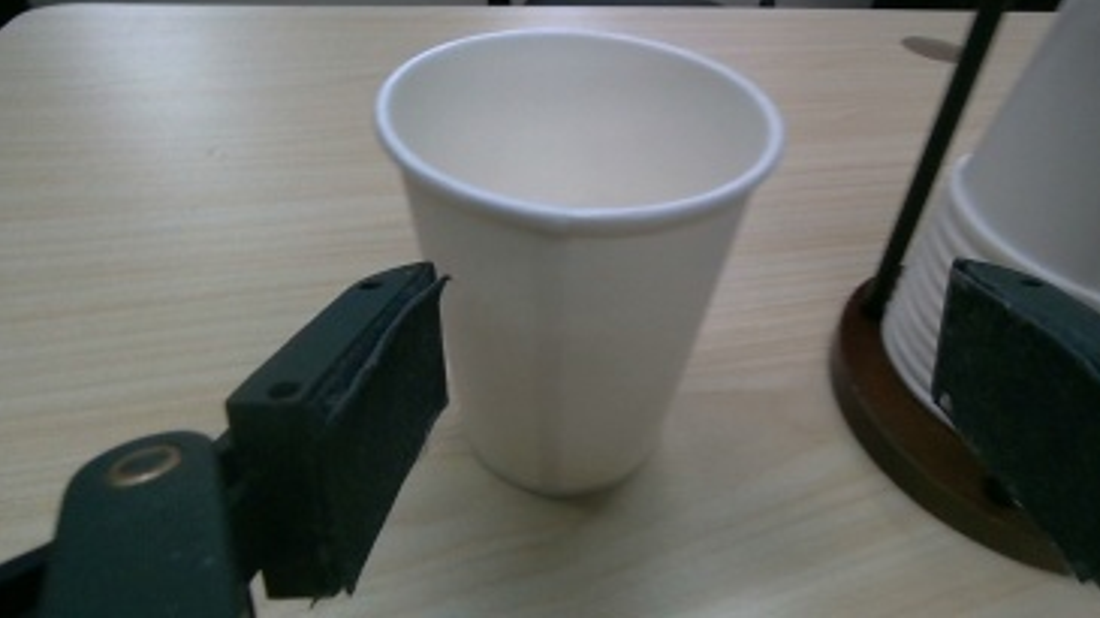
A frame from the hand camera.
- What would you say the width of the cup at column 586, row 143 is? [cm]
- about 6.0 cm
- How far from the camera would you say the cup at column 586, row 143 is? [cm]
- about 15.8 cm
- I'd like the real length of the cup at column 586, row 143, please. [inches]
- about 3.6 in
